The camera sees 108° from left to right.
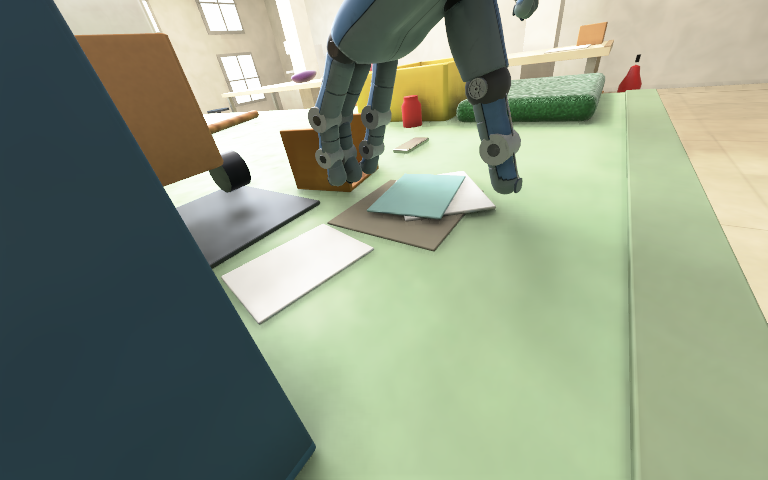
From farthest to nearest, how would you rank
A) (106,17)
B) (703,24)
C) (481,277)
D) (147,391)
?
(703,24) → (106,17) → (481,277) → (147,391)

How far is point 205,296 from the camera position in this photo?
0.077m

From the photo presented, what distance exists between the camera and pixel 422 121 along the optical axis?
0.767 m

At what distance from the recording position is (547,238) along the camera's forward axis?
0.837 ft

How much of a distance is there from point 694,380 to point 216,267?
35.8 centimetres

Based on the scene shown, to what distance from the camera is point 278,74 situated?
27.641 ft

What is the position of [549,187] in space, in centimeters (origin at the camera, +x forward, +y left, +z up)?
(33.9, -20.0, 6.3)

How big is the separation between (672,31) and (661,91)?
30.90 inches

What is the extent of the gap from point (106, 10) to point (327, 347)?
1.594 m

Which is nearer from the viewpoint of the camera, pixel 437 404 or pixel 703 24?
pixel 437 404

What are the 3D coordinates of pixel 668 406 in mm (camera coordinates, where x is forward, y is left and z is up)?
(129, -131, -76)

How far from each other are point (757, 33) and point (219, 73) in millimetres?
9823

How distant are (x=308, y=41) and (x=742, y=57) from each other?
6710mm

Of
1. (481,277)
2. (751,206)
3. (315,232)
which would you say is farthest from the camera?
(751,206)

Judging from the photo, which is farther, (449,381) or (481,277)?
(481,277)

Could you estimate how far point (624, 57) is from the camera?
14.521ft

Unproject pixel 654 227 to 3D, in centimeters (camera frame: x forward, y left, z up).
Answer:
(24.0, -23.1, 1.1)

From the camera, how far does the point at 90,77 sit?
0.169ft

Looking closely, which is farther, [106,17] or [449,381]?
[106,17]

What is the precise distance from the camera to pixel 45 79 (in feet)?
0.156

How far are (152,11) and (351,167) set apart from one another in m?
8.697

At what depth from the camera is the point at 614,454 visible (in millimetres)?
121

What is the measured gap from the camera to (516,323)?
0.183 metres
